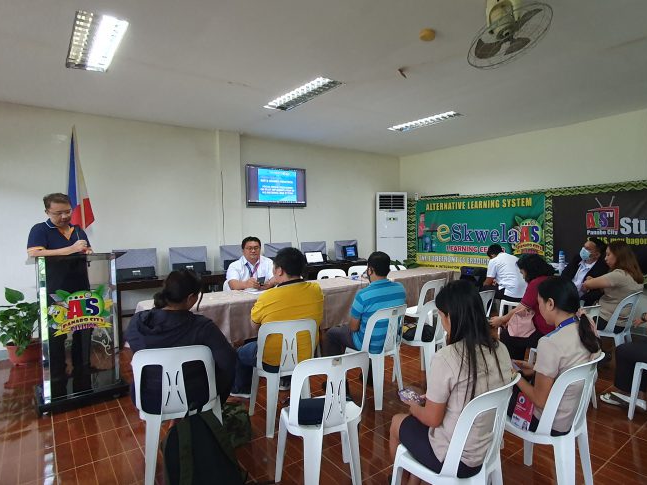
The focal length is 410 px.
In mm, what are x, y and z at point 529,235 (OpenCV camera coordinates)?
(3190, -109, 5886)

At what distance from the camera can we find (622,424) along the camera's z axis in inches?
102

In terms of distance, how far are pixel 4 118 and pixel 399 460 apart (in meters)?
5.61

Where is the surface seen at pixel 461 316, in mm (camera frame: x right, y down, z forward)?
(568, 300, 1596)

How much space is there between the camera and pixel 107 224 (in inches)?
225

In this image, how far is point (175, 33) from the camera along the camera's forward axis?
3.20m

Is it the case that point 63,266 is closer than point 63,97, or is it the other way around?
point 63,266

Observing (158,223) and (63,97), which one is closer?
(63,97)

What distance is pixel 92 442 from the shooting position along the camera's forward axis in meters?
2.97

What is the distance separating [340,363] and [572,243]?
475cm

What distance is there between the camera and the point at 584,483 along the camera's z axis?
2.00 metres

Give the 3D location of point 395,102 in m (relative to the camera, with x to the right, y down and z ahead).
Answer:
(0.87, -1.64, 4.72)

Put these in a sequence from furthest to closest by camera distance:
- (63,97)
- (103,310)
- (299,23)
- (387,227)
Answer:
1. (387,227)
2. (63,97)
3. (103,310)
4. (299,23)

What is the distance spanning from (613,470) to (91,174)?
19.9ft

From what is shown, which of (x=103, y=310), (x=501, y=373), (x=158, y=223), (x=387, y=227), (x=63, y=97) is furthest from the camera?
(x=387, y=227)

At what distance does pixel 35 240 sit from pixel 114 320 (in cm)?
81

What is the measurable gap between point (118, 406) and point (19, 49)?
2.90m

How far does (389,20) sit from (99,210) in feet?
14.6

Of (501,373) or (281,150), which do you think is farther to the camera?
(281,150)

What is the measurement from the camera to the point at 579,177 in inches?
208

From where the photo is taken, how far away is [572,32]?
2.80 m

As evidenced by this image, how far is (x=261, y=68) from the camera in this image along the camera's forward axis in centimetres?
384

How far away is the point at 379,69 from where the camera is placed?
3.74 m
